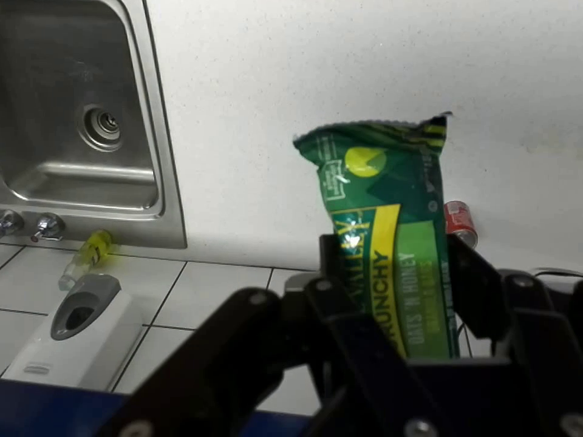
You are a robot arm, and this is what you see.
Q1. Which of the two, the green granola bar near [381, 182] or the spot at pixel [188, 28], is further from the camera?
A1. the spot at pixel [188, 28]

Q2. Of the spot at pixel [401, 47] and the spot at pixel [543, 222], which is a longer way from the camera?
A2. the spot at pixel [543, 222]

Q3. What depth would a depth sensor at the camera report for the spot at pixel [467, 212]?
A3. ~0.837 metres

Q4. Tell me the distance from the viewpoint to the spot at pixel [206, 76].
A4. ~0.796 metres

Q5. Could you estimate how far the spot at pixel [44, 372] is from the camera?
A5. ~0.699 metres

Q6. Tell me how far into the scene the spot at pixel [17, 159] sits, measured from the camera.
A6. ~1.038 metres

